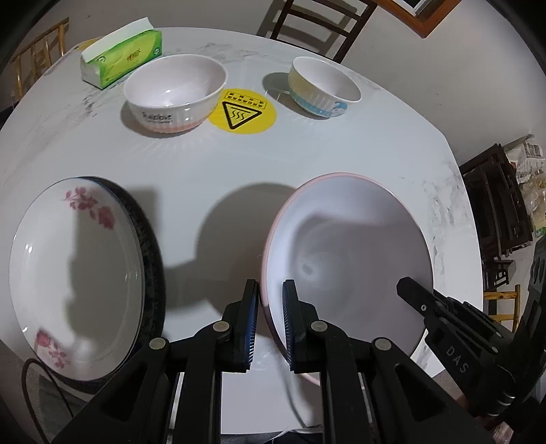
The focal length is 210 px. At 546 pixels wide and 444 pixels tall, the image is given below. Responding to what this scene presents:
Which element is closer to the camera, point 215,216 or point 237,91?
point 215,216

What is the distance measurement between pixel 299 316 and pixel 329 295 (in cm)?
11.0

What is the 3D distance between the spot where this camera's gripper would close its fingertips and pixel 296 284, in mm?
56

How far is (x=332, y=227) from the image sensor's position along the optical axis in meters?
0.180

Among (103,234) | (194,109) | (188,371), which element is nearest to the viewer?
(188,371)

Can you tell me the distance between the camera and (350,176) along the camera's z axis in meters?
0.146

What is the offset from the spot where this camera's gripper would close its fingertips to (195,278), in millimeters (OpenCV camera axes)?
(-67, 5, 42)

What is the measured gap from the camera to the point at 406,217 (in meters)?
0.155

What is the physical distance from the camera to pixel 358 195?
16.1cm

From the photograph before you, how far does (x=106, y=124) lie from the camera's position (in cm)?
18.0

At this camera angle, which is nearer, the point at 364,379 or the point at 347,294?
the point at 364,379

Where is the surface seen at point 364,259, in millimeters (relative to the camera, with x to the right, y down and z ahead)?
(88, 25, 185)

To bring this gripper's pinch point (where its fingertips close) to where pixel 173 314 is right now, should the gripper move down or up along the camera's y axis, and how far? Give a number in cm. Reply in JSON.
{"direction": "down", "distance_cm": 3.6}

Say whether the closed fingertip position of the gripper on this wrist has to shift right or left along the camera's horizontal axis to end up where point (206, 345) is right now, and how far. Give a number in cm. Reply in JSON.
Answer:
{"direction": "left", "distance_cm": 2.3}

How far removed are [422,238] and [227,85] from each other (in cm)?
31.3

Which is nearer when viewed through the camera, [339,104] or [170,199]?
[170,199]

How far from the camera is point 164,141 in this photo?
19.8cm

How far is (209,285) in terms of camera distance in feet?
0.572

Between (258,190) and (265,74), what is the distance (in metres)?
0.235

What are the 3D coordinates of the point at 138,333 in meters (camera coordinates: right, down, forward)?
(-0.091, 0.068, 0.110)

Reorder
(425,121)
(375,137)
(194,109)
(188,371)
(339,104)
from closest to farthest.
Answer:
(188,371) → (194,109) → (339,104) → (375,137) → (425,121)

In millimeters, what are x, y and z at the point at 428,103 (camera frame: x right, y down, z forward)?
(1040, -856, 907)

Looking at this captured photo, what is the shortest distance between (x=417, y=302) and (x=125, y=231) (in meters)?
0.228

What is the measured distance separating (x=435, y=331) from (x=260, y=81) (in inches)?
14.68

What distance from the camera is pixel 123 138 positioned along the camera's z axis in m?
0.184

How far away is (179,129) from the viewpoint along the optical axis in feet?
0.606

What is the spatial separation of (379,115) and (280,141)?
0.282 meters
